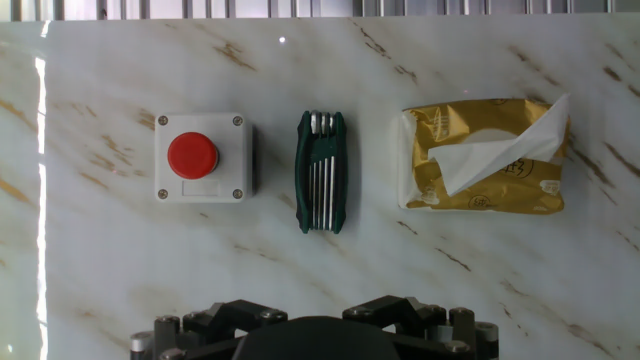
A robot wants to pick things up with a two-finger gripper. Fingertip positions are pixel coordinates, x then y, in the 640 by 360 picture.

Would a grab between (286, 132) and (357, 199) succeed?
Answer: No

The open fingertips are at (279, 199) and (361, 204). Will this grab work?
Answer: Yes

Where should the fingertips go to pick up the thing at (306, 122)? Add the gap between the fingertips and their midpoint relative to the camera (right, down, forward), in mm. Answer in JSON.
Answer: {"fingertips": [[283, 173], [358, 172]], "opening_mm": 69, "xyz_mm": [-1, -3, 414]}

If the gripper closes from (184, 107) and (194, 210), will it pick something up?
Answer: Yes

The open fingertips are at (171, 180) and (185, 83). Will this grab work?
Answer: No

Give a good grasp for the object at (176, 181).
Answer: [[200, 107], [210, 210]]

